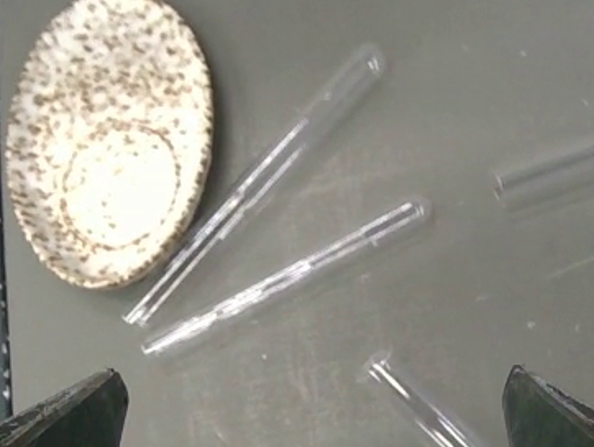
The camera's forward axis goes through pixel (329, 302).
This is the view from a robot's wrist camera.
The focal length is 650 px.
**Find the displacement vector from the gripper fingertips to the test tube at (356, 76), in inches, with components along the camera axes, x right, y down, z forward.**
(0.7, -5.3, 6.8)

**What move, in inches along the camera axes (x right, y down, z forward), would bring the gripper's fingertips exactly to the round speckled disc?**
(-4.4, -4.2, 7.3)

